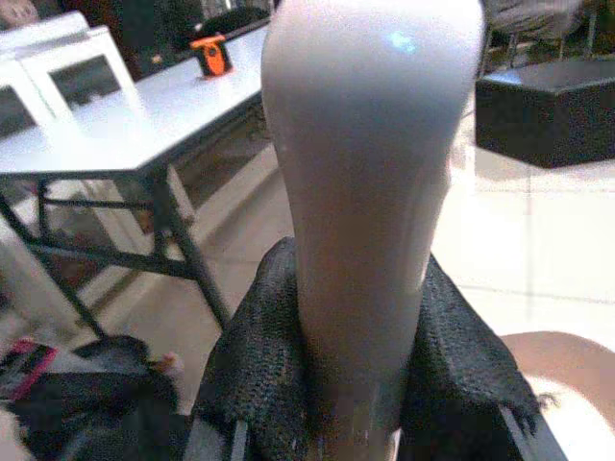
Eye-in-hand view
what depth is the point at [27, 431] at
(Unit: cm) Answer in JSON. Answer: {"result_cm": 81.9}
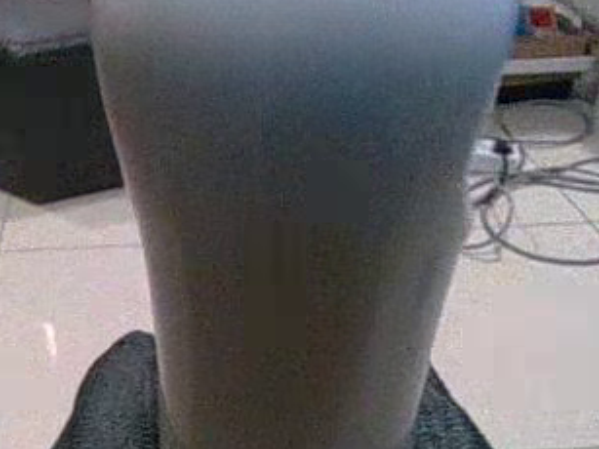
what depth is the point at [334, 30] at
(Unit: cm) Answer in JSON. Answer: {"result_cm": 6.6}
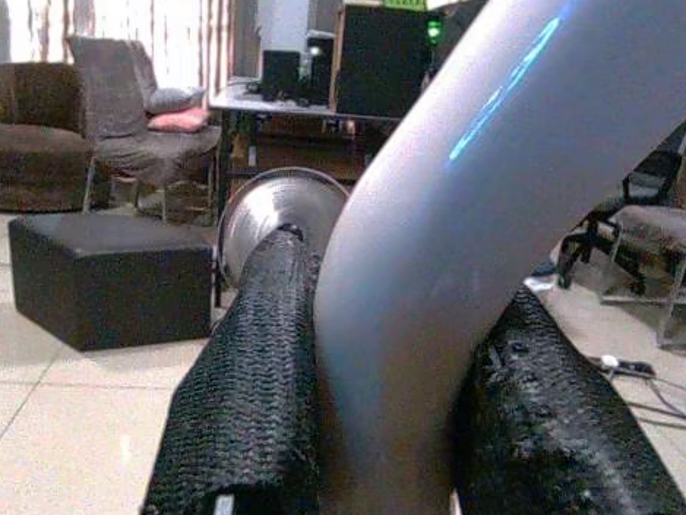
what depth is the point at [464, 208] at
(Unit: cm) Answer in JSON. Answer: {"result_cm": 6.2}
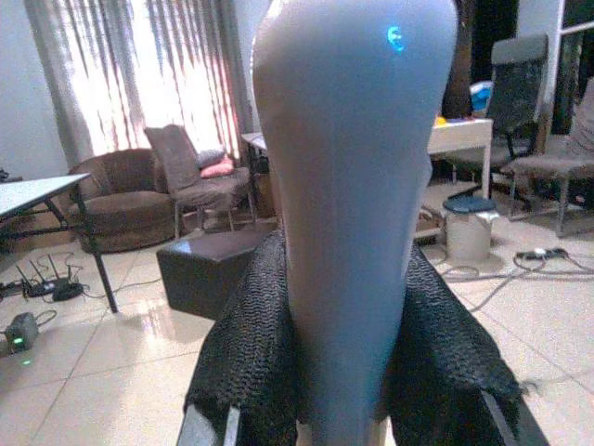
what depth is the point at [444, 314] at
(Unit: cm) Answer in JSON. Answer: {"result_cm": 6.3}
